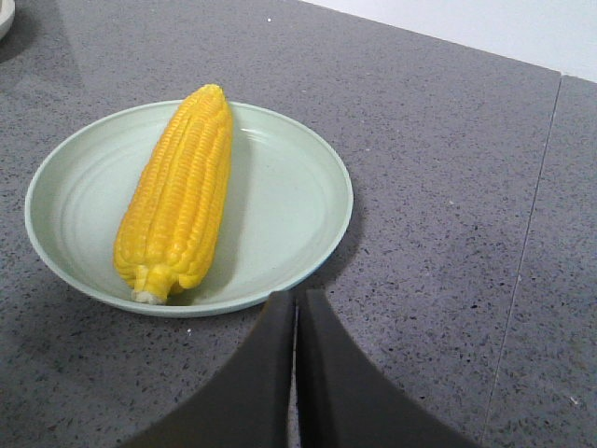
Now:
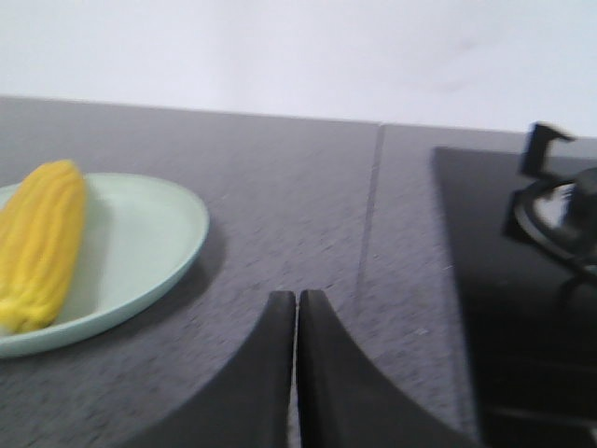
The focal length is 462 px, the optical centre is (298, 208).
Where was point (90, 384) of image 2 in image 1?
hidden
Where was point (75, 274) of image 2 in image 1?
[220, 232]
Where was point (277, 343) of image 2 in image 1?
on the gripper
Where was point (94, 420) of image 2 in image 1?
hidden
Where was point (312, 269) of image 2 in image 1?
[457, 277]
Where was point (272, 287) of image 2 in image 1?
[412, 293]
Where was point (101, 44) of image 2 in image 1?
out of view
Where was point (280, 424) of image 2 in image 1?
on the gripper
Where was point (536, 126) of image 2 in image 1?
out of view
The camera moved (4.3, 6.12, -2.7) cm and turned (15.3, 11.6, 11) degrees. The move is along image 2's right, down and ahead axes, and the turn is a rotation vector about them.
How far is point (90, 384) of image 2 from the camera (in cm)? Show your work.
Match in image 1: hidden, so can't triangulate
Estimated depth ≈ 21.5 cm
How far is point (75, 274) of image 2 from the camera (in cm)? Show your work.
Match in image 1: (220, 232)
Lens distortion: small
With the camera's turn undone = (220, 232) rotated by (-15.3, -11.6, -11) degrees = (131, 392)
Shift in y = 392 - 274 = 118 px
Pixels from centre = 392 - 208 = 184 px
Depth = (focal length · move down - pixels from centre · move ahead) / shift = (462 · 6.12 - 184 · (-2.7)) / 118 = (2827.44 - (-496.8)) / 118 = 3324.24 / 118 = 28.2 cm
